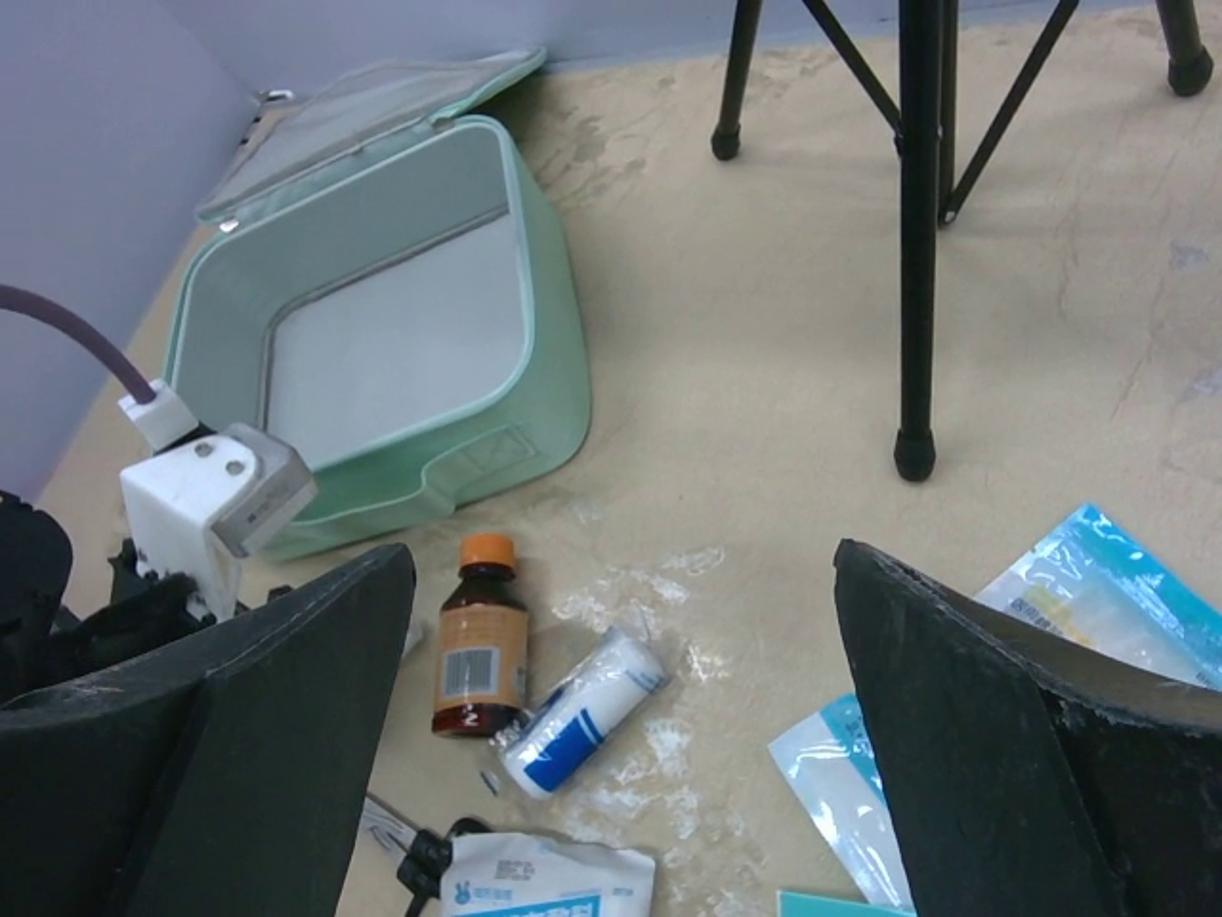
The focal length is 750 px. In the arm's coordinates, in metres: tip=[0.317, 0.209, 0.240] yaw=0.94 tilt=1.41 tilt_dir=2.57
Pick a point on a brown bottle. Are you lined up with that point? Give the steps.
Brown bottle: at (482, 660)
Going straight down, the gripper lands at: (805, 739)
Offset right in the picture ≈ -0.141 m
Offset up in the picture ≈ 0.040 m
Picture right, in the arm's axes = (cos(yaw), sin(yaw)) = (cos(0.94), sin(0.94)) = (0.590, 0.808)
Picture up, in the arm's axes = (-sin(yaw), cos(yaw)) = (-0.808, 0.590)
Move = offset right · picture right + offset up · picture up = -0.141 · (0.590, 0.808) + 0.040 · (-0.808, 0.590) = (-0.116, -0.090) m
New position = tip + move = (0.317, 0.209) + (-0.116, -0.090) = (0.201, 0.119) m
Distance to move = √((-0.116)² + (-0.090)²) = 0.147 m
Lined up (within 0.02 m)? 0.147 ≥ 0.02, so no
